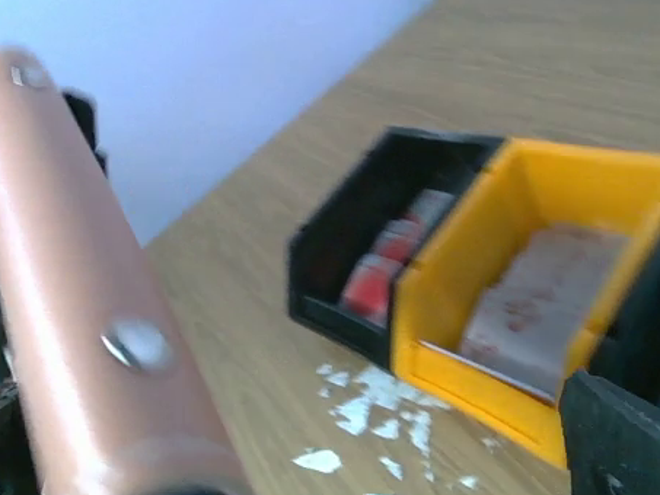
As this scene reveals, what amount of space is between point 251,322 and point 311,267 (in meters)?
0.11

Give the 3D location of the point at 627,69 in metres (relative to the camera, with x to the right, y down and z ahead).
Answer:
(0.270, -0.163, 0.520)

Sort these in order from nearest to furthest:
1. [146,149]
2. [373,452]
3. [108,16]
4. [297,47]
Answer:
[373,452] → [108,16] → [146,149] → [297,47]

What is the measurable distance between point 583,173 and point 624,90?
18.1 cm

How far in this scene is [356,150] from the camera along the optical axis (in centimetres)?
64.6

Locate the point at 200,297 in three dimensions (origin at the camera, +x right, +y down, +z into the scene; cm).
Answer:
(-13.7, 5.3, 60.0)

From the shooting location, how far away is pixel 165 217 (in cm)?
78.8

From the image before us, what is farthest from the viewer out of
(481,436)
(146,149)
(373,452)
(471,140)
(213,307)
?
(146,149)

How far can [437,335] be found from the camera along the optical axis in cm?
38.5

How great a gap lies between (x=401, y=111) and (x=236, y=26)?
261mm

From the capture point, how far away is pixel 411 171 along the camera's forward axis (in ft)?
1.67

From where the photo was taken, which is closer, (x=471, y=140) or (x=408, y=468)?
(x=408, y=468)

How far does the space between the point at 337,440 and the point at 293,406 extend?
0.171 ft

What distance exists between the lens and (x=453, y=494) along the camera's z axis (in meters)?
0.34

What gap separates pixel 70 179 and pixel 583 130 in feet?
1.60

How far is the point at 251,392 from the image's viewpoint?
1.561 ft

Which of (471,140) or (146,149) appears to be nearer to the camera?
(471,140)

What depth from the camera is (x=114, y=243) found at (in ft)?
0.27

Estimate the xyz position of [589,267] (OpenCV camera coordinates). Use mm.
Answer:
(169, 12, 382)

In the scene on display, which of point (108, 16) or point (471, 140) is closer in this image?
point (471, 140)

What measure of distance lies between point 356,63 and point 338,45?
0.141 feet

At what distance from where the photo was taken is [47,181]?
0.286ft

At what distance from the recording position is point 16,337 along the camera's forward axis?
0.08m
